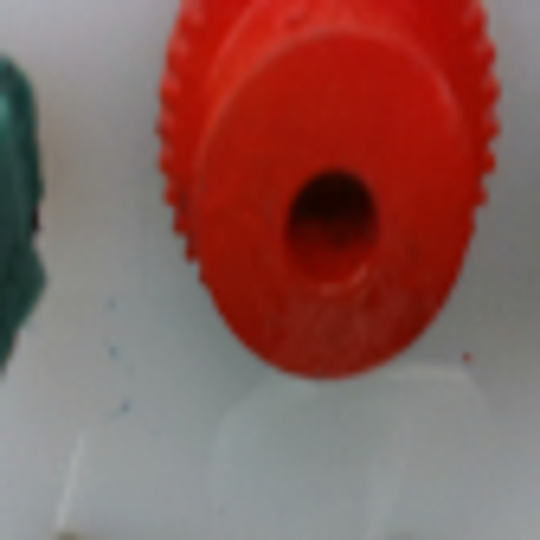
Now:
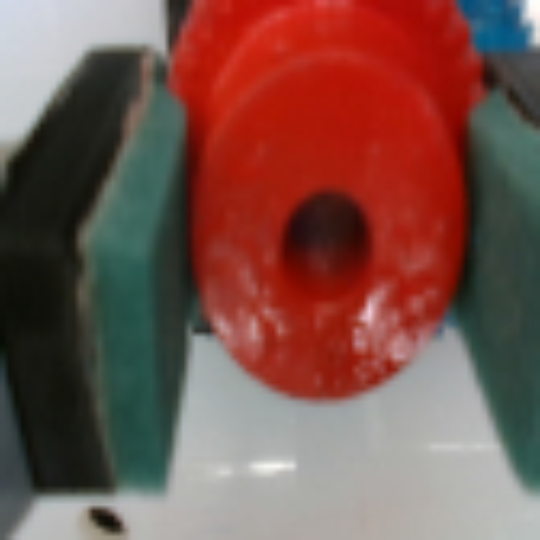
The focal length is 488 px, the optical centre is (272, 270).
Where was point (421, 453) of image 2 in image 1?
out of view
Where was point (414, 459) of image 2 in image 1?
out of view
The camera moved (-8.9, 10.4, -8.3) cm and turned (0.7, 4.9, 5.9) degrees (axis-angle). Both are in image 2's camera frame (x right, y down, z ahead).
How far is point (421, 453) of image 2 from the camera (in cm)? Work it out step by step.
In image 1: out of view, so can't triangulate
Depth ≈ 35.3 cm
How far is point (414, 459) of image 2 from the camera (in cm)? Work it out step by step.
In image 1: out of view, so can't triangulate
Depth ≈ 35.5 cm
